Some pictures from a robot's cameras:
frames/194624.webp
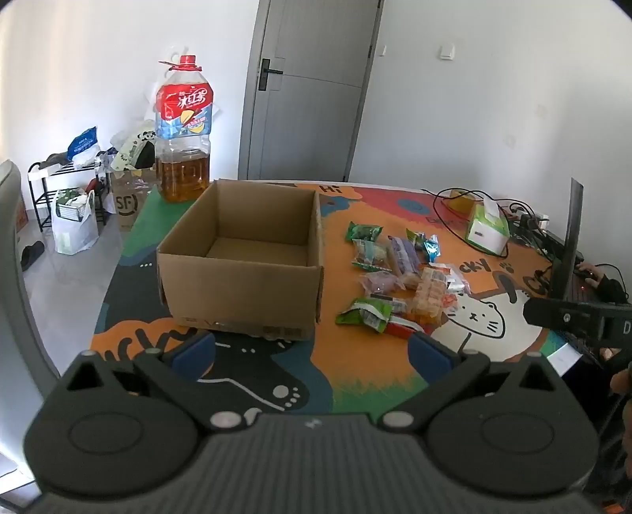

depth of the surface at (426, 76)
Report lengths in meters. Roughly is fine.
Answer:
1.3
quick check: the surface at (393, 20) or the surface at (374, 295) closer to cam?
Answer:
surface at (374, 295)
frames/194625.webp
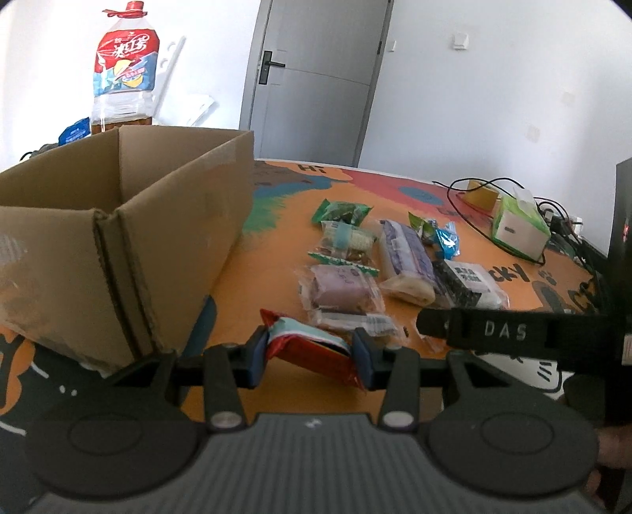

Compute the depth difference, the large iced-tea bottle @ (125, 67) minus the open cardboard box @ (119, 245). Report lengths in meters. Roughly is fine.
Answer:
0.2
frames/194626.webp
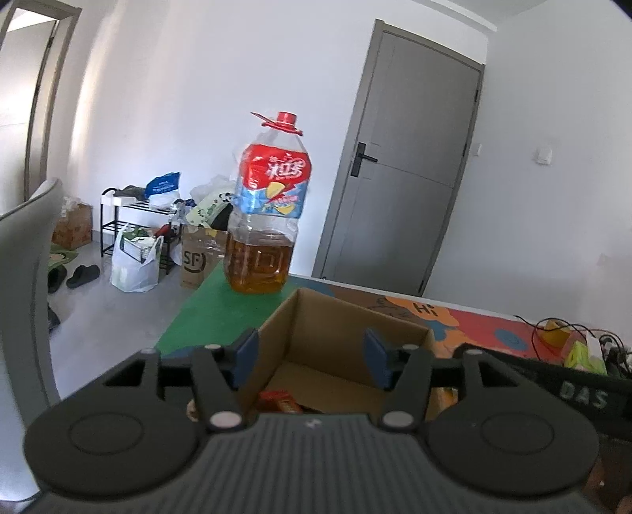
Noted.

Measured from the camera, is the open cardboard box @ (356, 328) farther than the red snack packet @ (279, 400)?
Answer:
Yes
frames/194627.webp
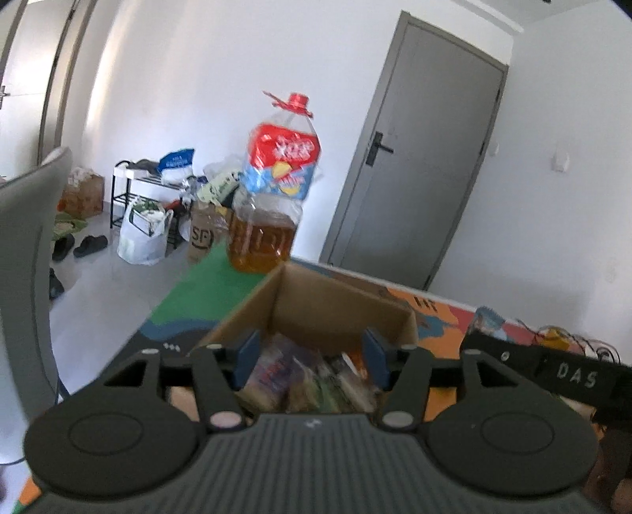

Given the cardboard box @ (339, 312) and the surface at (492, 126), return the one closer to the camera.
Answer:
cardboard box @ (339, 312)
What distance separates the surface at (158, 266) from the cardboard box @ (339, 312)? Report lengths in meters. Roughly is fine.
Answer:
1.6
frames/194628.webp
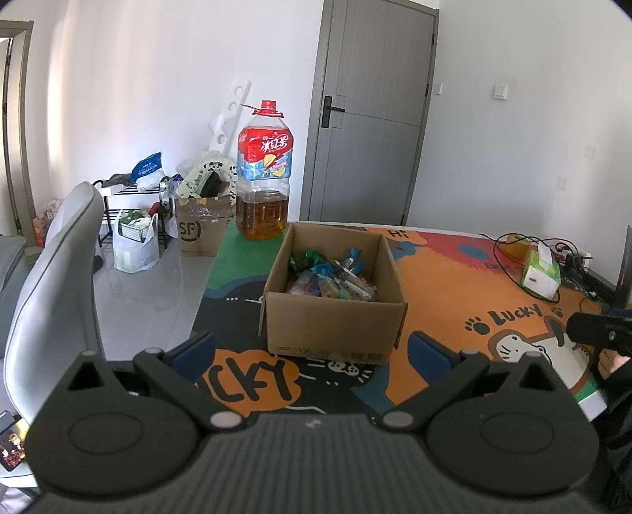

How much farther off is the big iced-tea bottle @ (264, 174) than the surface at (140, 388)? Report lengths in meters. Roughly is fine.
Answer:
0.5
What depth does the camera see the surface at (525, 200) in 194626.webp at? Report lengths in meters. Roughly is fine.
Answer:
1.2
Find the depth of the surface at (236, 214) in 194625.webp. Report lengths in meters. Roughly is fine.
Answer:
0.2
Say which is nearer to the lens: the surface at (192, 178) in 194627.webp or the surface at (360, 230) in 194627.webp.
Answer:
surface at (192, 178) in 194627.webp
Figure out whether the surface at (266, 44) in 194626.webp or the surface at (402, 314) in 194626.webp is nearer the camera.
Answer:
surface at (402, 314) in 194626.webp
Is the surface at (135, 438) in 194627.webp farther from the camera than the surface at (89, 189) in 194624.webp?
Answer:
No
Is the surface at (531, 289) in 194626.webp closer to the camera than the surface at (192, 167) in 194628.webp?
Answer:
Yes
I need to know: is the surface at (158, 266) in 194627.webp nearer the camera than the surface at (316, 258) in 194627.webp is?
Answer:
Yes
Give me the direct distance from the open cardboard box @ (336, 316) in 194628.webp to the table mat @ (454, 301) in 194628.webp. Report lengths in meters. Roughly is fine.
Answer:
0.3
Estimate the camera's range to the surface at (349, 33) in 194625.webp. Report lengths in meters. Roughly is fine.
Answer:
1.5
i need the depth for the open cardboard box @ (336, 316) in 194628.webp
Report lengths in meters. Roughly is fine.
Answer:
0.3
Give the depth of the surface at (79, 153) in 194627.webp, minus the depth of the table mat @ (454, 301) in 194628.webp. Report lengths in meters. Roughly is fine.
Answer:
1.3
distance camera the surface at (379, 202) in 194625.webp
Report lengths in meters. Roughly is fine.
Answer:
0.4
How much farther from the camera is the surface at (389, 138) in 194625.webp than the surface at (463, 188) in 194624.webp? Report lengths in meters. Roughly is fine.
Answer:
0.4
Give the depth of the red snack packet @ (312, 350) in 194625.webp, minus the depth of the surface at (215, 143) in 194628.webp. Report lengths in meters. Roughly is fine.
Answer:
-1.6
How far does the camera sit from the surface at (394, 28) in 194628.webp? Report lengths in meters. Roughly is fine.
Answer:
1.5
